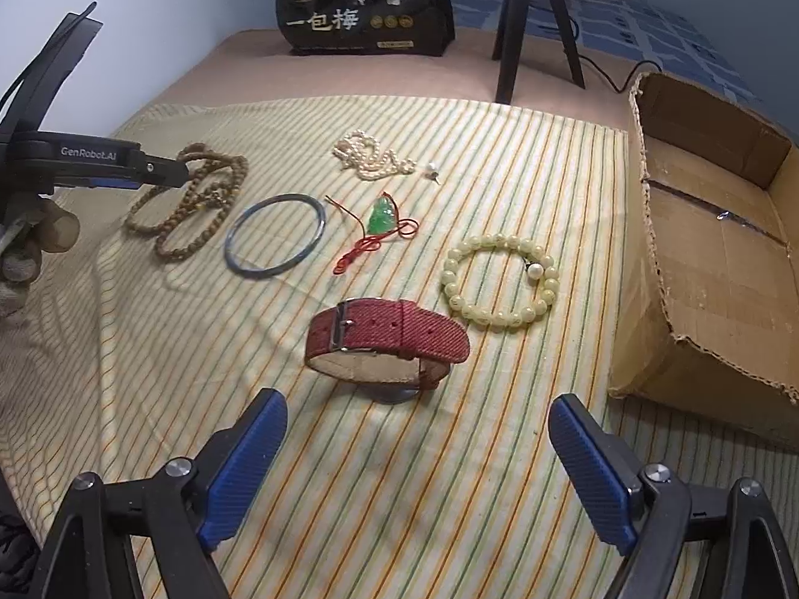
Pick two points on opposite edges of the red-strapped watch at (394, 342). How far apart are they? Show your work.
Physical size ≈ 5.9 cm
Opposite edges: (308, 333), (469, 351)
Size in pixels = sqrt((469 - 308)^2 + (351 - 333)^2) = 162 px
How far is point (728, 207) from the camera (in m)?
0.203
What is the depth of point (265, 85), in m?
0.380
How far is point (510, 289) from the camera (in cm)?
18.7
